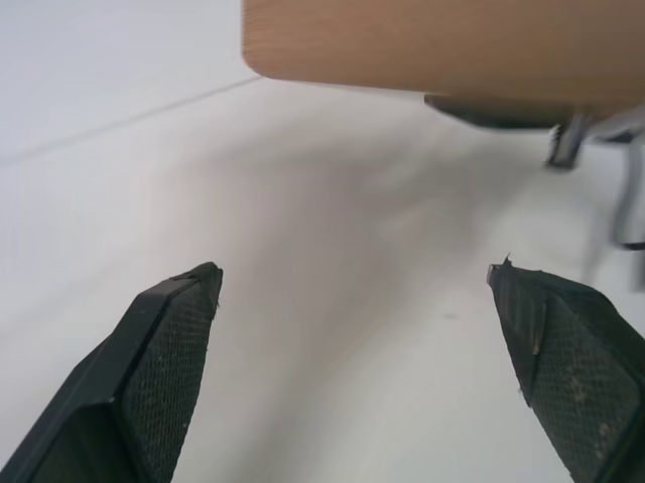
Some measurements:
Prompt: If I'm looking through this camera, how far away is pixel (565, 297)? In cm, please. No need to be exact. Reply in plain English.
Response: The estimated depth of pixel (565, 297) from the camera is 7 centimetres.

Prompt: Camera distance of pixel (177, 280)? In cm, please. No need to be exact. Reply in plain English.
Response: Pixel (177, 280) has a depth from the camera of 9 centimetres.

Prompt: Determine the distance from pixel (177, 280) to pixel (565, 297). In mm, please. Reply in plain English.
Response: Pixel (565, 297) lies at a distance from pixel (177, 280) of about 78 millimetres.

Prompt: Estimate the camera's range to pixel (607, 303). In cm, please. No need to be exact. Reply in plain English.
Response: Pixel (607, 303) lies at roughly 7 centimetres from the camera.

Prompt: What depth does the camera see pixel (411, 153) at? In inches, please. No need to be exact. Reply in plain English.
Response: Along the camera's viewing axis, pixel (411, 153) is 11 inches out.

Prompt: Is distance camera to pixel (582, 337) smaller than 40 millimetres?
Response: no

